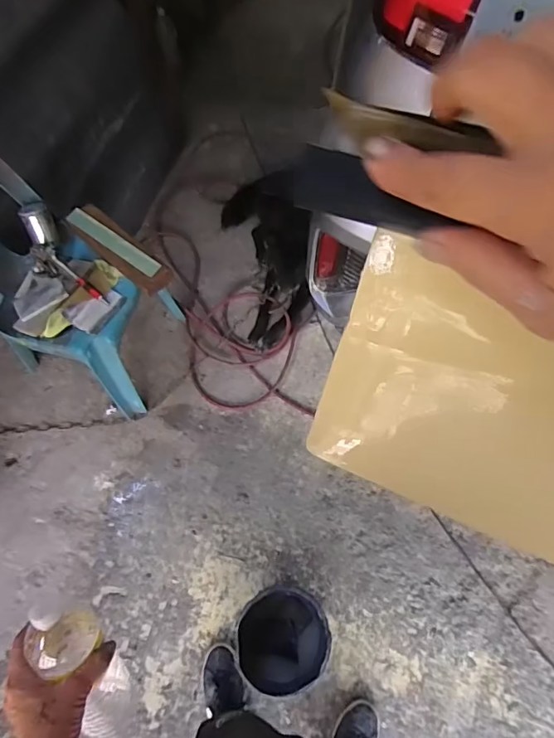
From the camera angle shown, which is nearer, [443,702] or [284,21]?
[443,702]

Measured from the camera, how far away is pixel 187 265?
177.6 centimetres

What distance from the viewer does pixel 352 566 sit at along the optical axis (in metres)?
1.36

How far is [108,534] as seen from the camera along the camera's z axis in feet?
4.41

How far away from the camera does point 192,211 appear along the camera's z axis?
186.1cm

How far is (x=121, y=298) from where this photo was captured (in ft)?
4.14

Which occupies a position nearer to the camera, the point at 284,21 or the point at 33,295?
the point at 33,295

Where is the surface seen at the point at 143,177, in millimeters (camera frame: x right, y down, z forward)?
(-493, -707, 1773)

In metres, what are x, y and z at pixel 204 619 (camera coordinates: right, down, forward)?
(-0.194, 0.669, 1.290)

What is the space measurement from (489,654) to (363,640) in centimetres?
33.5

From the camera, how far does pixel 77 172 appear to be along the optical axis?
1.53m

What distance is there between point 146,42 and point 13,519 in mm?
1851

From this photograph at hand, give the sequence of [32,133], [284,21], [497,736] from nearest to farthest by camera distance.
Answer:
[497,736], [32,133], [284,21]

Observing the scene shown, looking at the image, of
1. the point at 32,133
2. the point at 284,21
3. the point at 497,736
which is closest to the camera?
the point at 497,736

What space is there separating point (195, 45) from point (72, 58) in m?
0.86

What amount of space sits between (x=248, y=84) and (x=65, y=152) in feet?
3.63

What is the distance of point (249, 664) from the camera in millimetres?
1062

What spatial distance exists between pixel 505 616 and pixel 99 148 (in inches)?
73.59

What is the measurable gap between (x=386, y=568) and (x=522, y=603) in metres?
0.38

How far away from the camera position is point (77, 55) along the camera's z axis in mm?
1485

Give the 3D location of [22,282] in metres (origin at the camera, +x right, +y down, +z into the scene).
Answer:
(-0.689, -0.235, 1.306)

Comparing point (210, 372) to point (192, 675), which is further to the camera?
point (210, 372)

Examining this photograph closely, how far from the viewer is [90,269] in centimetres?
129.8
